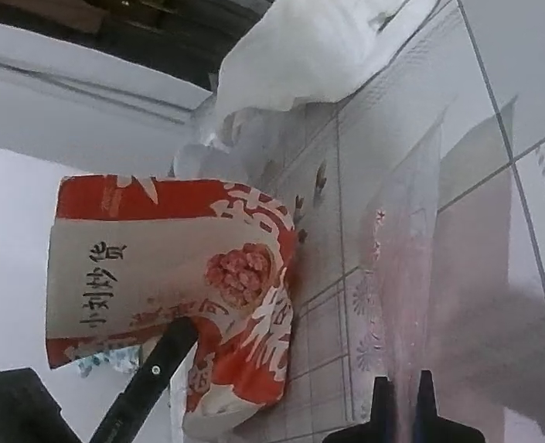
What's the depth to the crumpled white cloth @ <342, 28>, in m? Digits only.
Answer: 0.238
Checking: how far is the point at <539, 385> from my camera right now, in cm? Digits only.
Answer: 10.3
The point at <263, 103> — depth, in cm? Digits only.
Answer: 26.1
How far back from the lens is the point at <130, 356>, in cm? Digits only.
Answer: 143.2
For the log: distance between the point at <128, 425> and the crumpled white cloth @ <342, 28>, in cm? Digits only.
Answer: 25.0
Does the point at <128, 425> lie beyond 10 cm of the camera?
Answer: yes
